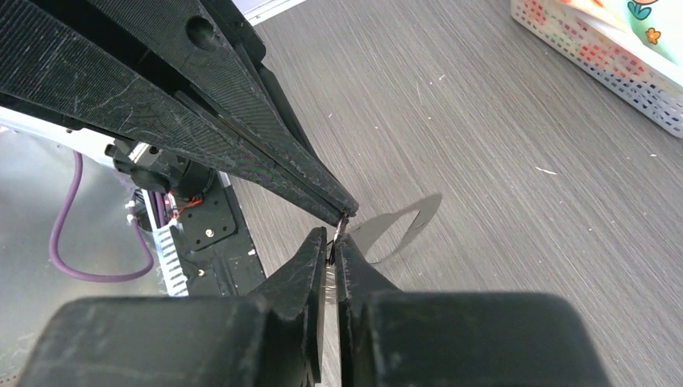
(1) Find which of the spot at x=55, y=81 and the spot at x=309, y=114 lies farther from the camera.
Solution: spot at x=309, y=114
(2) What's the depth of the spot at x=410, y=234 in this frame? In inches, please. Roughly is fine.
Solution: 17
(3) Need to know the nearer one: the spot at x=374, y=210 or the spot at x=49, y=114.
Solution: spot at x=49, y=114
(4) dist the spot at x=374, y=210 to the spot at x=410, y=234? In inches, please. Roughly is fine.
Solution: 2
